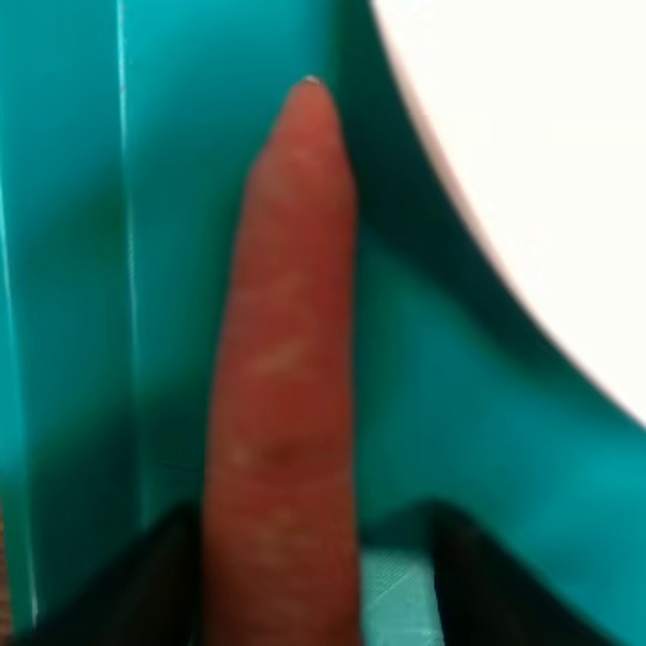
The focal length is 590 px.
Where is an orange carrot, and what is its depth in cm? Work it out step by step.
Pixel: (280, 549)
Edge pixels: (218, 364), (350, 363)
Apparent size = √((350 - 218)² + (364 - 363)²) = 132 px
Actual size ≈ 2.0 cm
Distance = focal length · actual size / apparent size = 590 · 2.0 / 132 = 8.9 cm
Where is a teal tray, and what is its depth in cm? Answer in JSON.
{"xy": [122, 92], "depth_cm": 8.7}
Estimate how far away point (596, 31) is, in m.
0.070
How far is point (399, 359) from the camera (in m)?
0.092
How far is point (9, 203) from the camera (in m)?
0.080
